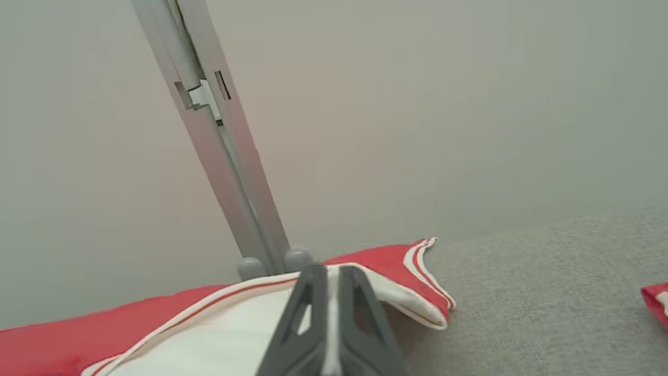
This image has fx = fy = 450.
**Question:** Report the depth value at the spot at (576, 40). Report lengths in cm.
**Answer:** I'd estimate 54.1 centimeters.

**Question:** What's the depth to the metal post at (208, 106)? Report lengths in cm.
**Answer:** About 58.1 centimeters.

**Question:** i need the depth for the spot at (175, 118)
Report lengths in cm.
**Answer:** Estimated at 58.4 centimeters.

**Question:** I'd like the distance from the camera to the spot at (14, 167). Report lengths in cm.
**Answer:** I'd say 60.4 centimeters.

**Question:** how far away is the spot at (366, 13) from the camera in this shot
Report lengths in cm.
**Answer:** The spot at (366, 13) sits about 53.8 centimeters away.

